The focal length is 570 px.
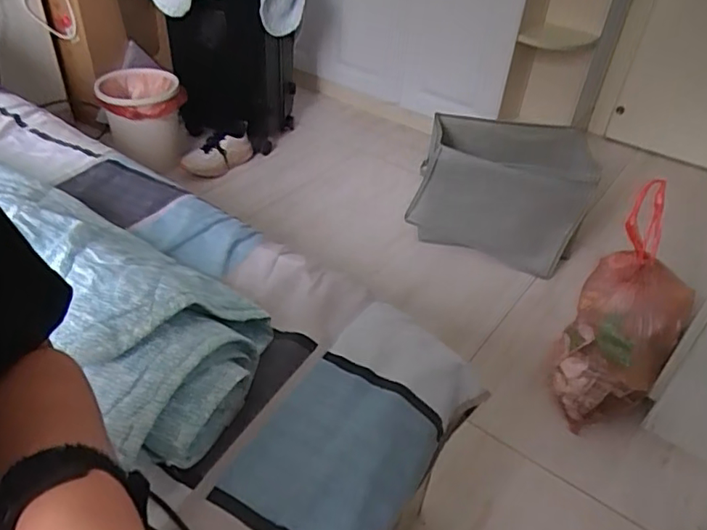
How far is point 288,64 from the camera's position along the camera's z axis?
2.040 meters

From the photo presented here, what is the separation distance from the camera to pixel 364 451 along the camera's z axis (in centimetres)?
59.0

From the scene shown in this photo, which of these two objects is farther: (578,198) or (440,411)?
(578,198)

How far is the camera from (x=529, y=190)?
139.9cm

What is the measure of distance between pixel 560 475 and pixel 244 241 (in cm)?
76.5

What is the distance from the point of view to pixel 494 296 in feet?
4.720

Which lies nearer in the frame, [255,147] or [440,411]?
[440,411]

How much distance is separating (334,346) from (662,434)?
0.900m

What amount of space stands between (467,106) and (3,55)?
159.6 cm

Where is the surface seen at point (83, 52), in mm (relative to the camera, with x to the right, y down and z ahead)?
(-878, -690, 1846)

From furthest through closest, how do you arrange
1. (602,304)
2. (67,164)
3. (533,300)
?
(533,300), (602,304), (67,164)

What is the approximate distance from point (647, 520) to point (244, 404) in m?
0.822

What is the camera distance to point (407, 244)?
5.470ft

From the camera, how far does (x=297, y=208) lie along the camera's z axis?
5.821 ft

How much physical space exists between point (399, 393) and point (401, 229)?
1.049 m

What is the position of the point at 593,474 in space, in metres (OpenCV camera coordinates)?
(0.471, 0.411, 1.115)

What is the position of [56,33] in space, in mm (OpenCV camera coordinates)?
(-954, -742, 1823)

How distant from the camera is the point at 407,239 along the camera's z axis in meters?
1.671

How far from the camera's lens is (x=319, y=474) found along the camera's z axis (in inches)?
22.82

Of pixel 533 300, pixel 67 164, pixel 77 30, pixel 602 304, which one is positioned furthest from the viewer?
pixel 77 30

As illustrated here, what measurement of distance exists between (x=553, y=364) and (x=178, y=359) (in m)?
0.927

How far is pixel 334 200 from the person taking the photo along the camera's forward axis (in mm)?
1781

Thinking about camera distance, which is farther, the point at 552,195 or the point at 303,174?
the point at 303,174
